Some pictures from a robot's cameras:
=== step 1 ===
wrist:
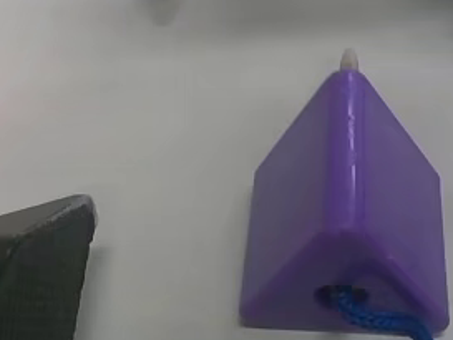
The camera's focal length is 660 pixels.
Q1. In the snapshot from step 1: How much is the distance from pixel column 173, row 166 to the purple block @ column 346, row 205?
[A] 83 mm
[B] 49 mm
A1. [B]

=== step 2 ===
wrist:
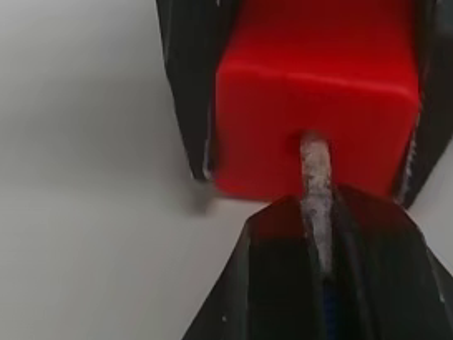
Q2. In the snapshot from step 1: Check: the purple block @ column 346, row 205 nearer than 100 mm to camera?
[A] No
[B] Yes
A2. [B]

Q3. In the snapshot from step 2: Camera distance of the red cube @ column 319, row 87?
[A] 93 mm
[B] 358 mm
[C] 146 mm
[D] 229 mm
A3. [A]

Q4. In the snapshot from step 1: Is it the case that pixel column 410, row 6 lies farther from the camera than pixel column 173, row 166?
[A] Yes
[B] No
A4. [A]

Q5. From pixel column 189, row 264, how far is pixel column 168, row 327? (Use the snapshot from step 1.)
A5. 11 mm

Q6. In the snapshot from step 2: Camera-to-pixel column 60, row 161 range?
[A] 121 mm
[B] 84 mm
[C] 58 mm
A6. [A]

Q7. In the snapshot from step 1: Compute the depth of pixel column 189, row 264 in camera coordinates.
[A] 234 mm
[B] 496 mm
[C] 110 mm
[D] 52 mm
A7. [C]

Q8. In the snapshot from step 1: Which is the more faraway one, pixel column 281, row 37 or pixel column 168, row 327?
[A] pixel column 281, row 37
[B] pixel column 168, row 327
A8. [A]

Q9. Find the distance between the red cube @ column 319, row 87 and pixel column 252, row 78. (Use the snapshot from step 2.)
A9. 10 mm

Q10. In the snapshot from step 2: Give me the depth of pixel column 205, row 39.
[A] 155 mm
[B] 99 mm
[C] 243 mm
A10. [B]

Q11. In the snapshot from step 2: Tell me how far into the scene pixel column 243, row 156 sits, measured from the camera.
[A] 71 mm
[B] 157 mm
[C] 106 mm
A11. [C]

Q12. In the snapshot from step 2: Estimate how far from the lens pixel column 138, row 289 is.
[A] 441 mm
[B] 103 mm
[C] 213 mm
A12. [B]

